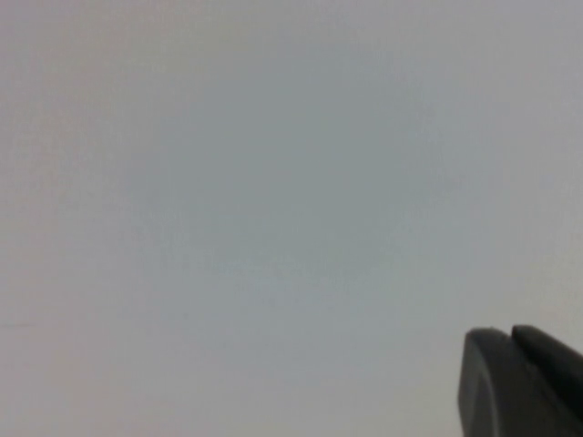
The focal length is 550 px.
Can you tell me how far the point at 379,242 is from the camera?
35.9cm

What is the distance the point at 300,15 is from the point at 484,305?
220mm

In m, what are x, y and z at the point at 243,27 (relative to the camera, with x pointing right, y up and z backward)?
(-0.027, 0.123, -0.336)

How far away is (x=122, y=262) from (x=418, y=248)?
0.635 feet

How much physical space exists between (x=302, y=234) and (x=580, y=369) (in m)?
0.27

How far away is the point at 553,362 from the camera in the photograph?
9.2 centimetres

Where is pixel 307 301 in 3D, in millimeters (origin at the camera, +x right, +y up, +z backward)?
(13, -47, -367)

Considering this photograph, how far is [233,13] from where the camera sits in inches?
13.16

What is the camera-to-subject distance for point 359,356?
0.38m

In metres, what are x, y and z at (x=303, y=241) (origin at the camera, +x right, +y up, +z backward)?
(0.010, -0.007, -0.359)

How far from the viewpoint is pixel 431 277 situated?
0.36 m

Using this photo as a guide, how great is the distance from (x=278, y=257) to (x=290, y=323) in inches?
1.83

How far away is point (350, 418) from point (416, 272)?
11.2 cm

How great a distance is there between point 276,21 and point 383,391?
25.1 centimetres

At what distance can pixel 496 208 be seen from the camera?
1.176 ft

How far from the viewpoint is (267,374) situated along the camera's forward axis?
37.6cm

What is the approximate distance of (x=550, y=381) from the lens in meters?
0.09

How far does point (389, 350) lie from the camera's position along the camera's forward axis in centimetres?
37.5
